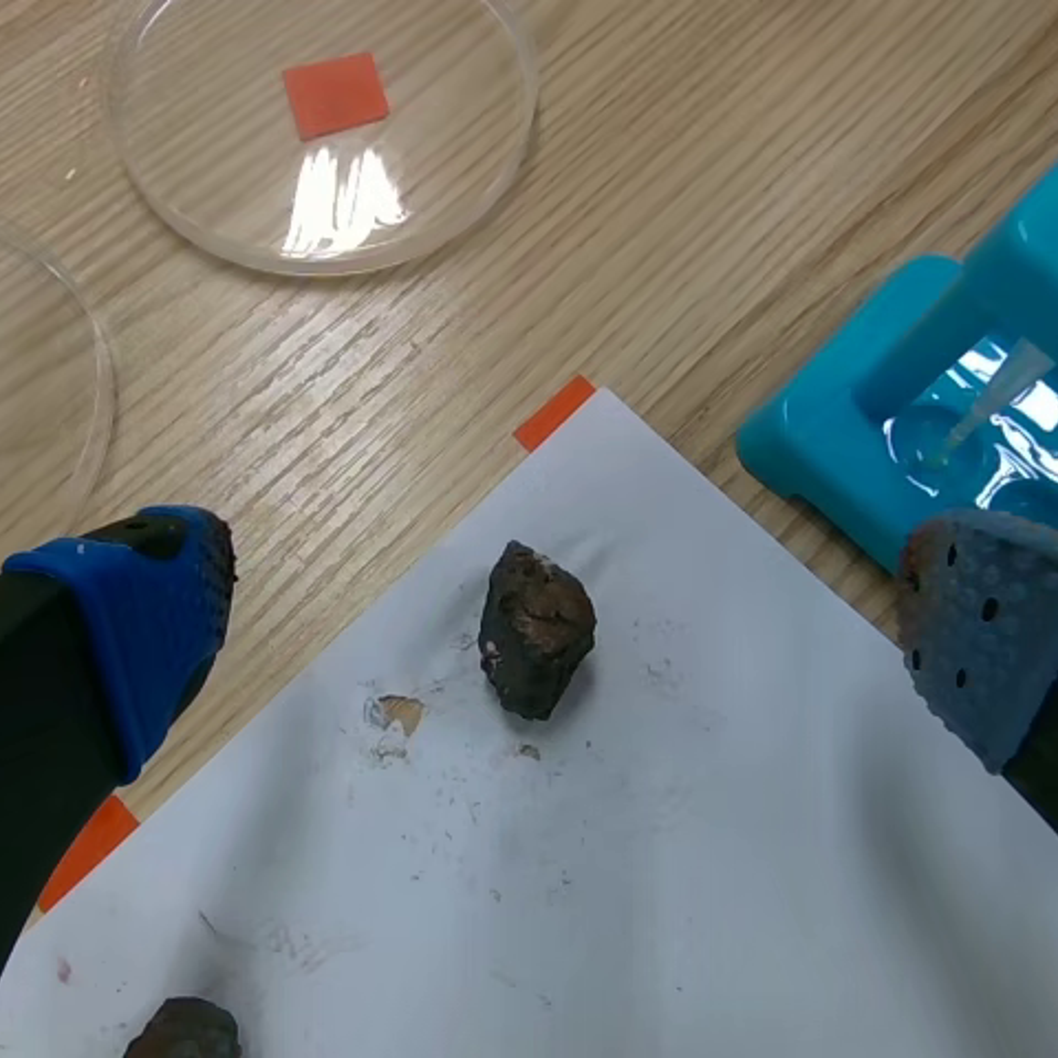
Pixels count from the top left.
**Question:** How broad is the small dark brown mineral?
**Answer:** Roughly 18 millimetres.

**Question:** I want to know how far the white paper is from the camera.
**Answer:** Roughly 145 millimetres.

